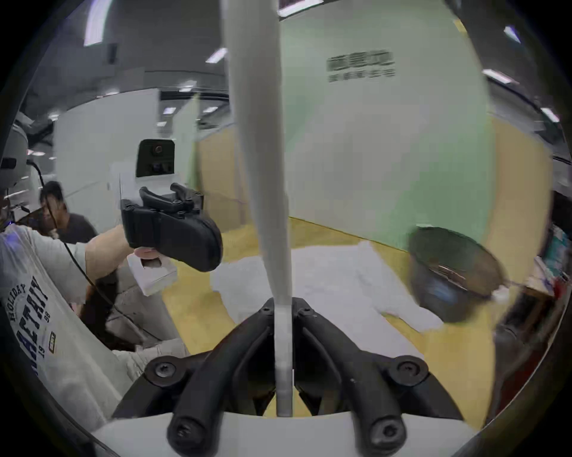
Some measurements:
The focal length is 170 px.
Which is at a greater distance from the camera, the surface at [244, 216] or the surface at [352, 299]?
The surface at [244, 216]
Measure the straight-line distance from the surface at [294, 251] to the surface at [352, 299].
Roughly 12.4 inches
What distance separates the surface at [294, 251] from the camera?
Roughly 26.3 inches
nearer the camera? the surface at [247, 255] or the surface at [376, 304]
The surface at [376, 304]
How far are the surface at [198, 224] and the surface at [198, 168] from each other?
Roughly 85.9 inches
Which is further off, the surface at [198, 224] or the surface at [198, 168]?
The surface at [198, 168]
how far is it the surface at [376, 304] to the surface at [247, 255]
Roughly 19.6 inches
